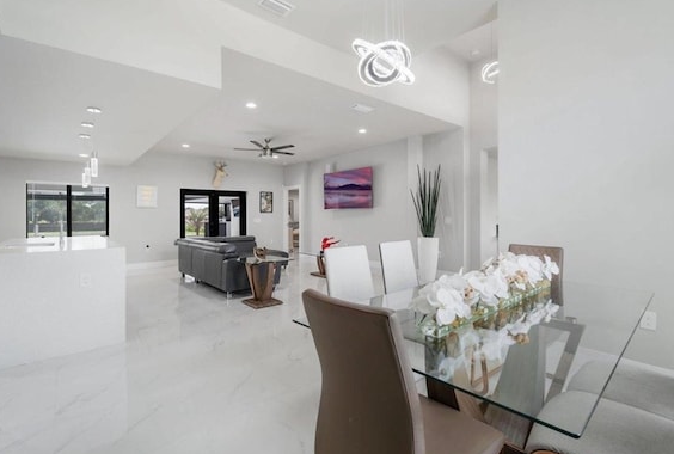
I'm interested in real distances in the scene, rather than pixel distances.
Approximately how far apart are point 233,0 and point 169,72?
0.94 m

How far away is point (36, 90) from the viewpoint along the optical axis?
10.8 ft

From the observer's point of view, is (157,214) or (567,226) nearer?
(567,226)

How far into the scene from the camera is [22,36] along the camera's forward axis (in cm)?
240

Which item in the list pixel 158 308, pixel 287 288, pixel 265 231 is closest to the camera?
pixel 158 308

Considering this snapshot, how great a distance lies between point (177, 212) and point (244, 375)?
6.79 metres

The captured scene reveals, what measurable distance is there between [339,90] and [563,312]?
3.36m

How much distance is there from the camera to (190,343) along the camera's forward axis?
3.28 m

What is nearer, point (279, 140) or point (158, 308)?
point (158, 308)

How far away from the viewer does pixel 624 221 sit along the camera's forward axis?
256 centimetres

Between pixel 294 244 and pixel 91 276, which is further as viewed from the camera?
pixel 294 244

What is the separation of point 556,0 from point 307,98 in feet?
9.18

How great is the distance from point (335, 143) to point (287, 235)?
12.4ft

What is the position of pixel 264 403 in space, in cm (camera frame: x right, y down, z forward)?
(-47, 114, 222)

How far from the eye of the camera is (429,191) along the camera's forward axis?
248 inches

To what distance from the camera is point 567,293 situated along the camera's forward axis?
241 cm

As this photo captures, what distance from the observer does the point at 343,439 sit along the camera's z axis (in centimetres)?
103

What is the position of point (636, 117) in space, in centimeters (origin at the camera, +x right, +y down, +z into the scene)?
(225, -82, 250)

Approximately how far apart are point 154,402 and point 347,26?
3.74 meters

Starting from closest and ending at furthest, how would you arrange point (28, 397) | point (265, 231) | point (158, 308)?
point (28, 397) → point (158, 308) → point (265, 231)

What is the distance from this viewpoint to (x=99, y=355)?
3059 millimetres

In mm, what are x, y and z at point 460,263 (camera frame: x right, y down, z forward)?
(2194, 646, 5980)

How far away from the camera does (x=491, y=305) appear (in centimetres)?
173
